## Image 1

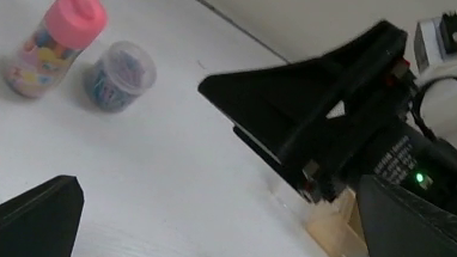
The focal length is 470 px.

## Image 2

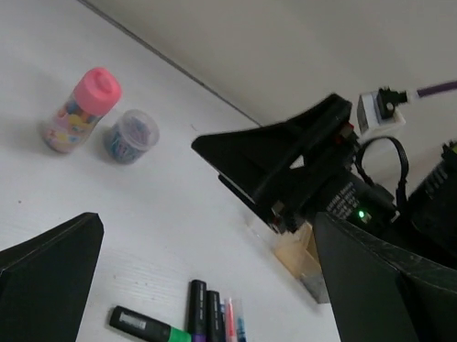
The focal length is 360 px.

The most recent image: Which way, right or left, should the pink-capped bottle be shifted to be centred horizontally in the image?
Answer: Right
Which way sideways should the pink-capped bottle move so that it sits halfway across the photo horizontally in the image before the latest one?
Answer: Right
